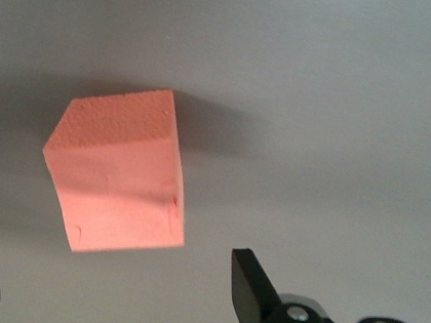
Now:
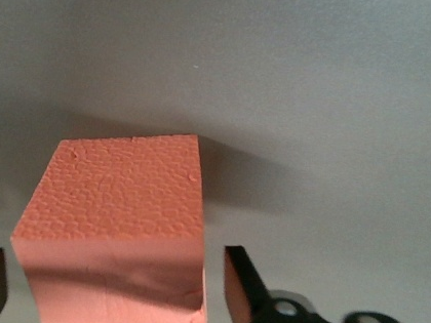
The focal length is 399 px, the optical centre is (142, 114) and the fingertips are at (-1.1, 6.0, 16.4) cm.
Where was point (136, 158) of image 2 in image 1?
[128, 105]
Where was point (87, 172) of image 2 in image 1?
[93, 114]
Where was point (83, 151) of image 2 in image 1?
[89, 103]
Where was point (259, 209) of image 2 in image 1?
[233, 154]
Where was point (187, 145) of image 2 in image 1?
[165, 95]
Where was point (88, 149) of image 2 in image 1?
[93, 102]
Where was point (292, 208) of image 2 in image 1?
[262, 153]
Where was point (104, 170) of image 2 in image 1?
[104, 113]
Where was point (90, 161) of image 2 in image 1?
[95, 108]
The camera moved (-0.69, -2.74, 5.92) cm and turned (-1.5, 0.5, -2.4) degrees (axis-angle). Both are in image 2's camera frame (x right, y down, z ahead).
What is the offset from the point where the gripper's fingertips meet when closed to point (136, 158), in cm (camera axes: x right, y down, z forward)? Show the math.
Same point in image 1: (128, 105)
Lens distortion: small
Corrected for the turn = (128, 105) rotated by (1.5, -0.5, 2.4) degrees = (125, 94)
Disparity in y = 94 − 158 = -64 px
Pixels from centre = 94 − 114 = -20 px
Depth = (focal length × move down − pixels from centre × move ahead) / disparity = (399 × (-2.74) − (-20) × 5.92) / (-64) = (-1093.26 − (-118.4)) / (-64) = -974.86 / (-64) = 15.2 cm
Right of the camera = (x − centre x) × depth / focal length = (136 − 142) × 15.2 / 399 = -0.2 cm
Down from the camera = (y − centre y) × depth / focal length = (158 − 114) × 15.2 / 399 = 1.7 cm
Offset = (right, down, depth) − fingertips = (-0.2, 1.7, 15.2) − (-1.1, 6.0, 16.4) = (0.9, -4.3, -1.2) cm
Between the fingers? no
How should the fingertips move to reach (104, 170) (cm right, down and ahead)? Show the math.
Same point in image 1: (104, 113)
Lens distortion: small
Corrected for the turn = (104, 113) rotated by (1.5, -0.5, 2.4) degrees = (101, 101)
Disparity in y = 101 − 170 = -69 px
Pixels from centre = 101 − 114 = -13 px
Depth = (focal length × move down − pixels from centre × move ahead) / disparity = (399 × (-2.74) − (-13) × 5.92) / (-69) = (-1093.26 − (-76.96)) / (-69) = -1016.3 / (-69) = 14.7 cm
Right of the camera = (x − centre x) × depth / focal length = (104 − 142) × 14.7 / 399 = -1.4 cm
Down from the camera = (y − centre y) × depth / focal length = (170 − 114) × 14.7 / 399 = 2.1 cm
Offset = (right, down, depth) − fingertips = (-1.4, 2.1, 14.7) − (-1.1, 6.0, 16.4) = (-0.3, -3.9, -1.7) cm
Between the fingers? no
